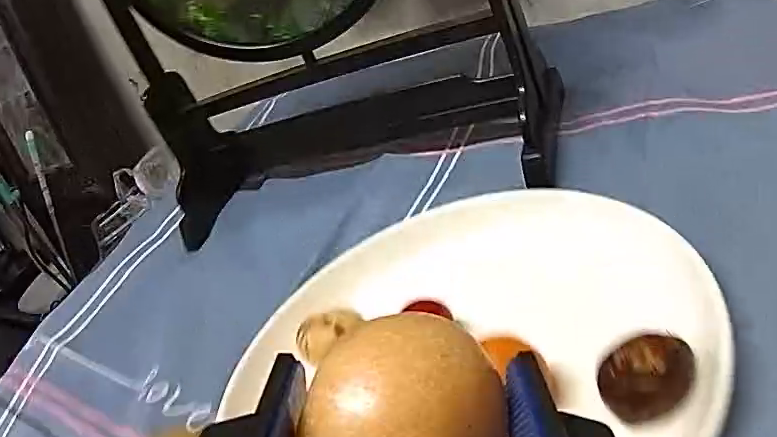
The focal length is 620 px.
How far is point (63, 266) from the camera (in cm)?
184.3
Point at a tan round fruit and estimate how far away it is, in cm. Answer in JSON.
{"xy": [404, 427], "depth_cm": 9.9}
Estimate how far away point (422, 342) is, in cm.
10.9
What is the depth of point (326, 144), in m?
0.537
